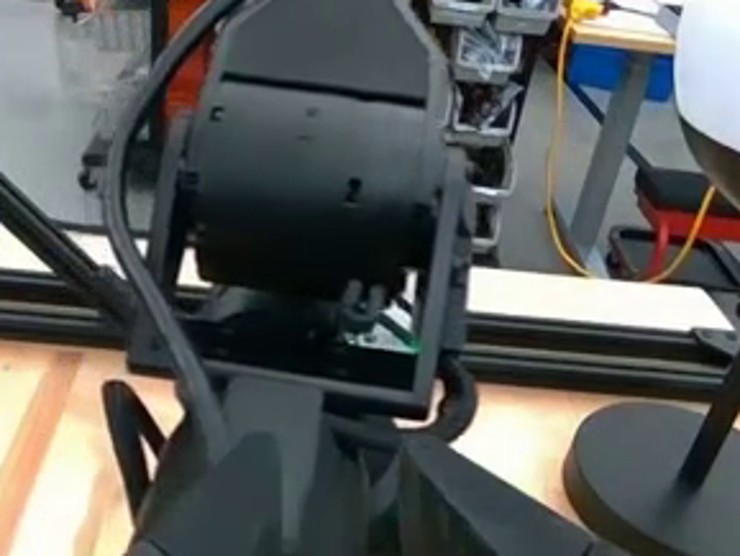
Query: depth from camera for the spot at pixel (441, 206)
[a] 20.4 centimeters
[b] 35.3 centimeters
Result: a
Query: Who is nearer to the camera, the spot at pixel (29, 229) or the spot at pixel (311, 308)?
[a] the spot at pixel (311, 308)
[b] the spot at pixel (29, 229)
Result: a
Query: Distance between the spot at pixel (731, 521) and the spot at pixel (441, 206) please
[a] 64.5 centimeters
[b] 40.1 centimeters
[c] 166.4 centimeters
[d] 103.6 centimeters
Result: b
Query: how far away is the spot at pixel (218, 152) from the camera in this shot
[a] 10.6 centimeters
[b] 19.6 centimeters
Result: b
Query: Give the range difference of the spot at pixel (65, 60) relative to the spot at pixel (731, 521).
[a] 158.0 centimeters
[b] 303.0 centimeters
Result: b
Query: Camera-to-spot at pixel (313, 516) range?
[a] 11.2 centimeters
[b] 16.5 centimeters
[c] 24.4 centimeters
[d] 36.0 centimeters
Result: b
